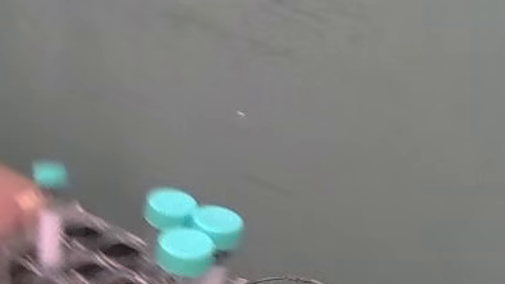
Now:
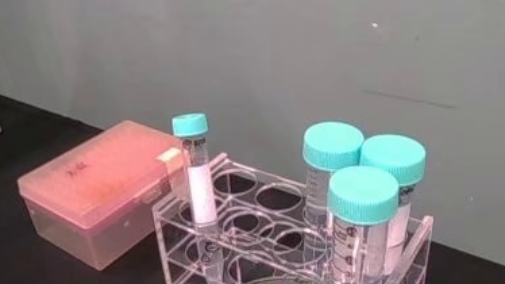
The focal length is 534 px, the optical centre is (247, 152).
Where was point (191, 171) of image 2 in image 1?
[43, 216]
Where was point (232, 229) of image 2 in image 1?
[73, 273]
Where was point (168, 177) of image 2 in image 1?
[20, 220]
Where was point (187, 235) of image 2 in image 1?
[30, 275]
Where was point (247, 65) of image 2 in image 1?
[121, 128]
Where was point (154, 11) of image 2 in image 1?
[40, 61]
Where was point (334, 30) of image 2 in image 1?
[203, 111]
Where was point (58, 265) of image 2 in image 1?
out of view
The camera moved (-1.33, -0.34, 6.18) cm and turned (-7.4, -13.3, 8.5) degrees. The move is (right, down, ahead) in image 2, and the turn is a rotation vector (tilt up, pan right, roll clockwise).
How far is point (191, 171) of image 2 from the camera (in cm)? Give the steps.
Same point in image 1: (43, 216)
Lens distortion: small
Corrected for the turn = (43, 216) rotated by (7.4, 13.3, -8.5) degrees = (182, 164)
Disparity in x = 182 - 191 = -9 px, too small to triangulate
Depth ~ 33.5 cm
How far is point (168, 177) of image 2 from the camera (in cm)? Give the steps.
Same point in image 1: (20, 220)
Lens distortion: small
Corrected for the turn = (20, 220) rotated by (7.4, 13.3, -8.5) degrees = (163, 170)
Disparity in y = 170 - 177 = -7 px, too small to triangulate
Depth ~ 42.1 cm
